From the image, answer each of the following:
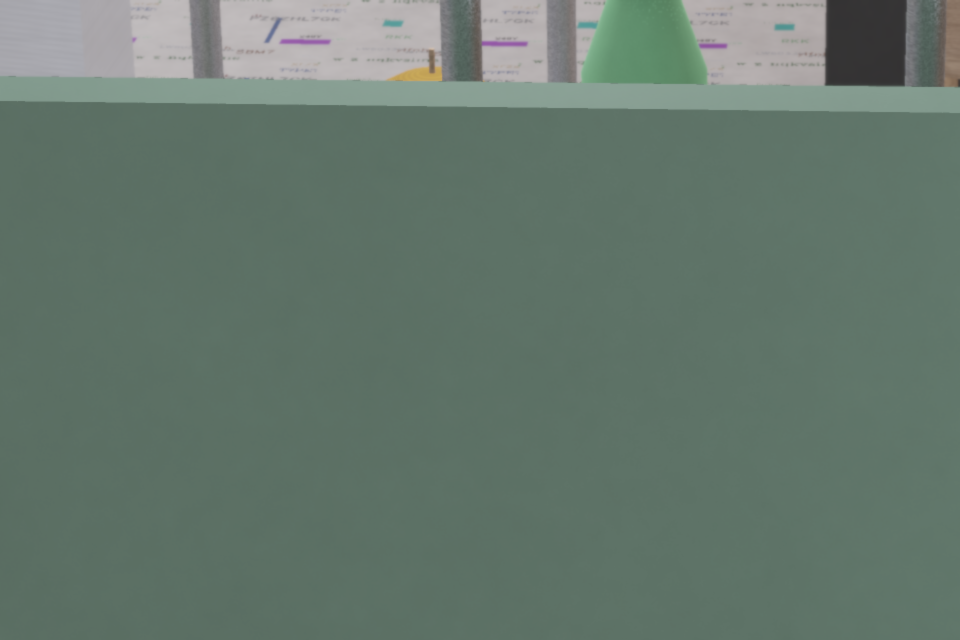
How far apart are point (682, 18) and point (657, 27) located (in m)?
0.012

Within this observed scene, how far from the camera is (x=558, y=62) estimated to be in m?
1.533

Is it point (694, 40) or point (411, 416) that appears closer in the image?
point (411, 416)

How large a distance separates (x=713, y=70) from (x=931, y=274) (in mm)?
3859

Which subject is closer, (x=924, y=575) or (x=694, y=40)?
(x=924, y=575)

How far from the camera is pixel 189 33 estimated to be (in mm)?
4916

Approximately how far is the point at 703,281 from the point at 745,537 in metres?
0.072

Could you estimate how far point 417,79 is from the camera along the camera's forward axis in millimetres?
1408

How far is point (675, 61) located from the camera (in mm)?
1262

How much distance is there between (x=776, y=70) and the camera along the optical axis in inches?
184.88

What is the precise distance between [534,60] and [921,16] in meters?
3.635

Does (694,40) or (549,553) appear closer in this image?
(549,553)

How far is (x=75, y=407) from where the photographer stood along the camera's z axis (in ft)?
2.963

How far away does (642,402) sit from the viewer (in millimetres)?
885

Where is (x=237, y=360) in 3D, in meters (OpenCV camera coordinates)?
(-0.062, 0.010, 0.893)

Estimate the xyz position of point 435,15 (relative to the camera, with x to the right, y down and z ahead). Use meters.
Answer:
(-0.064, -0.436, 4.969)

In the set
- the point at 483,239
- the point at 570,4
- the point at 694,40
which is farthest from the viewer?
the point at 570,4

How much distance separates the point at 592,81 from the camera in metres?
1.270

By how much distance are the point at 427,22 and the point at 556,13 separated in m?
3.428

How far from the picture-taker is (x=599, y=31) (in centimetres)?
127.0

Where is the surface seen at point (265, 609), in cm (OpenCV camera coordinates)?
(-5.7, 7.7, 91.9)

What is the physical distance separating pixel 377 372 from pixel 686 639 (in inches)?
4.27

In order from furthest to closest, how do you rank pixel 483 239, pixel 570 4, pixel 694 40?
pixel 570 4 → pixel 694 40 → pixel 483 239
